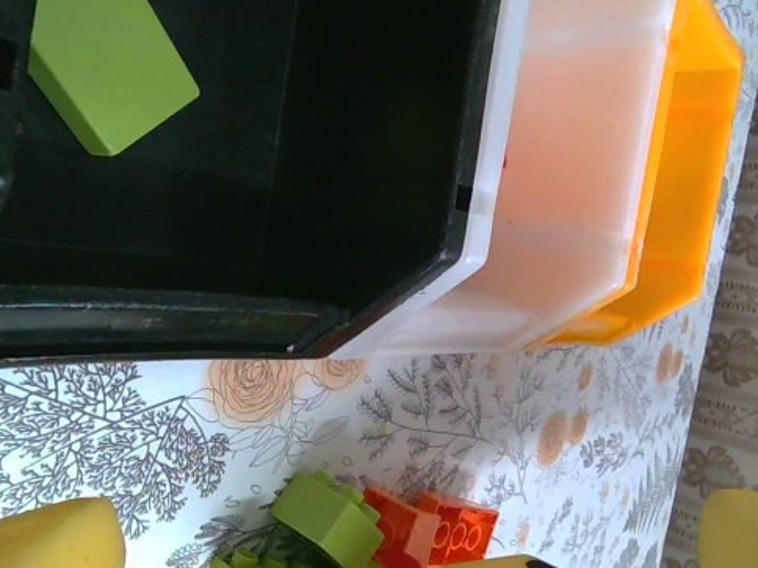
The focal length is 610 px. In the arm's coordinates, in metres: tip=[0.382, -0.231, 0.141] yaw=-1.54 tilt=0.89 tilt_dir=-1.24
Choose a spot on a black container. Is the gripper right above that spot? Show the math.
Black container: pixel (282, 110)
Going straight down, the gripper lands at: (76, 362)
Offset right in the picture ≈ 0.072 m
Offset up in the picture ≈ 0.072 m
Picture right, in the arm's axes = (cos(yaw), sin(yaw)) = (cos(-1.54), sin(-1.54)) = (0.031, -1.000)
Picture up, in the arm's axes = (-sin(yaw), cos(yaw)) = (1.000, 0.031)
Move = offset right · picture right + offset up · picture up = 0.072 · (0.031, -1.000) + 0.072 · (1.000, 0.031) = (0.074, -0.070) m
Goal = tip + move = (0.382, -0.231) + (0.074, -0.070) = (0.456, -0.301) m
Distance to move = √(0.074² + (-0.070)²) = 0.102 m
Lined up (within 0.02 m)? 0.102 ≥ 0.02, so no
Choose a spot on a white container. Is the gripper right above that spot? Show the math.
White container: pixel (581, 125)
Going straight down, the gripper lands at: (76, 362)
Offset right in the picture ≈ 0.197 m
Offset up in the picture ≈ 0.069 m
Picture right, in the arm's axes = (cos(yaw), sin(yaw)) = (cos(-1.54), sin(-1.54)) = (0.031, -1.000)
Picture up, in the arm's axes = (-sin(yaw), cos(yaw)) = (1.000, 0.031)
Move = offset right · picture right + offset up · picture up = 0.197 · (0.031, -1.000) + 0.069 · (1.000, 0.031) = (0.075, -0.195) m
Goal = tip + move = (0.382, -0.231) + (0.075, -0.195) = (0.457, -0.426) m
Distance to move = √(0.075² + (-0.195)²) = 0.209 m
Lined up (within 0.02 m)? 0.209 ≥ 0.02, so no
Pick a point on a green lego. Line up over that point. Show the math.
Green lego: pixel (108, 55)
Going straight down, the gripper lands at: (76, 362)
Offset right in the picture ≈ 0.008 m
Offset up in the picture ≈ 0.081 m
Picture right, in the arm's axes = (cos(yaw), sin(yaw)) = (cos(-1.54), sin(-1.54)) = (0.031, -1.000)
Picture up, in the arm's axes = (-sin(yaw), cos(yaw)) = (1.000, 0.031)
Move = offset right · picture right + offset up · picture up = 0.008 · (0.031, -1.000) + 0.081 · (1.000, 0.031) = (0.081, -0.005) m
Goal = tip + move = (0.382, -0.231) + (0.081, -0.005) = (0.463, -0.236) m
Distance to move = √(0.081² + (-0.005)²) = 0.081 m
Already lined up (within 0.02 m)? 0.081 ≥ 0.02, so no
